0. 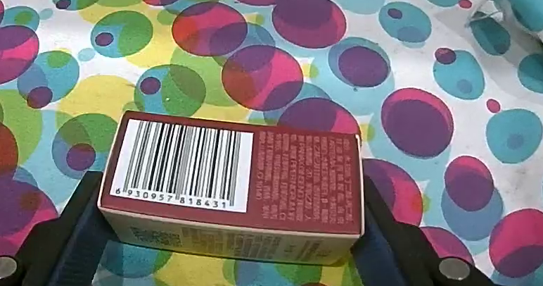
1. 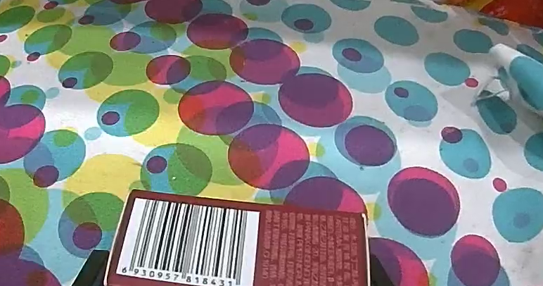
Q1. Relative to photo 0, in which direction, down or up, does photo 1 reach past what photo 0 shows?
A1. up

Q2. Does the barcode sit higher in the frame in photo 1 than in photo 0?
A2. no

